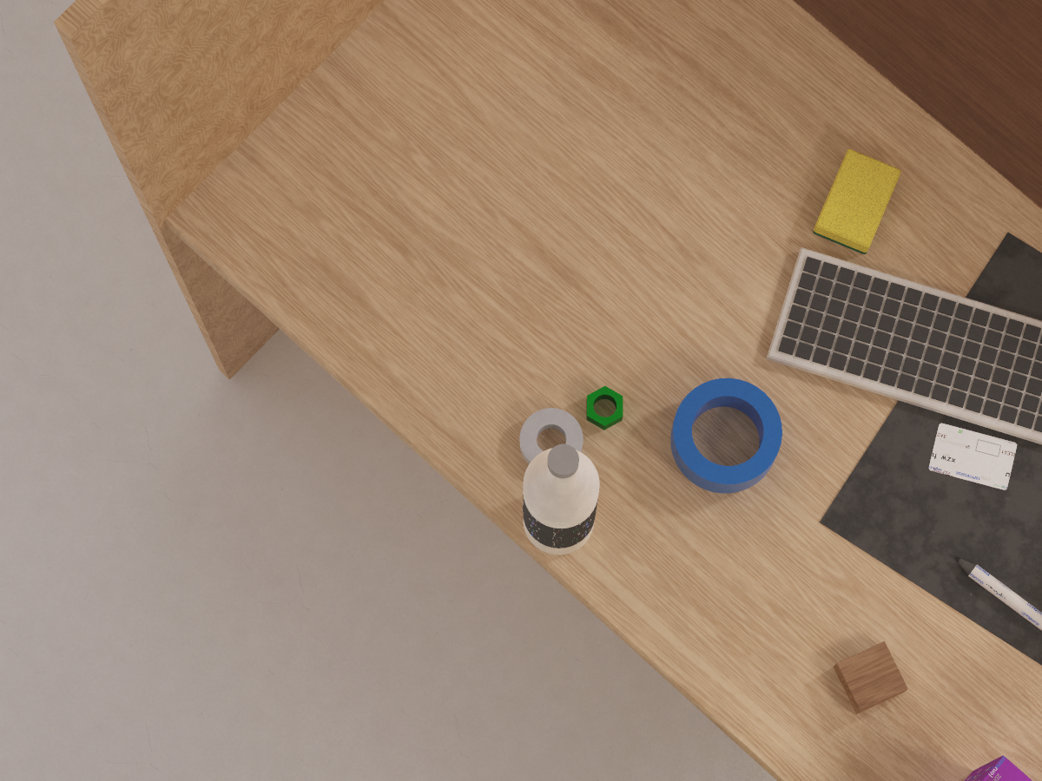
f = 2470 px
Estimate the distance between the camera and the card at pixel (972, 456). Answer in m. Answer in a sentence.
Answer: The camera is 2.6 meters from the card at pixel (972, 456).
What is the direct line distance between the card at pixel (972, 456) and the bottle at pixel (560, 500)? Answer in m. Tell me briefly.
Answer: approx 0.5 meters
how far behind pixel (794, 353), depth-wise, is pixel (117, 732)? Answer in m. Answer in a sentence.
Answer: It's 0.6 meters deeper.
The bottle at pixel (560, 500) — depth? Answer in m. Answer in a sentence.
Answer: It's 2.4 meters away.
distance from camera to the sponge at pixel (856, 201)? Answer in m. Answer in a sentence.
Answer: The camera is 2.7 meters from the sponge at pixel (856, 201).
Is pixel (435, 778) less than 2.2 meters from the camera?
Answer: No
